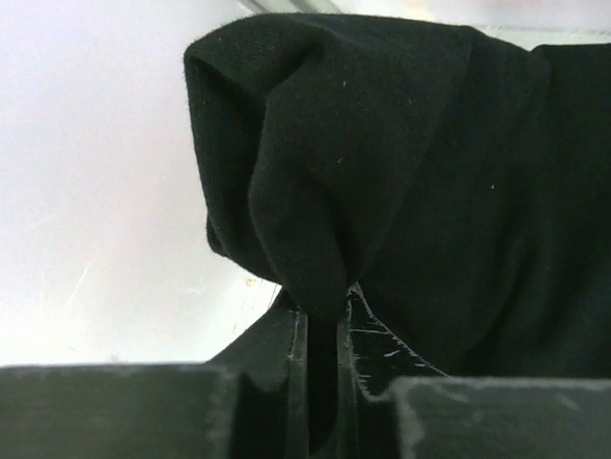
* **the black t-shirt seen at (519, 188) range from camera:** 16 centimeters
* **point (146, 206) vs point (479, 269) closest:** point (479, 269)
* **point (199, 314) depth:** 37 centimeters
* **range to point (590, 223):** 16 centimeters
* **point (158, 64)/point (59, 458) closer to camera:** point (59, 458)
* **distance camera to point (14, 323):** 26 centimeters
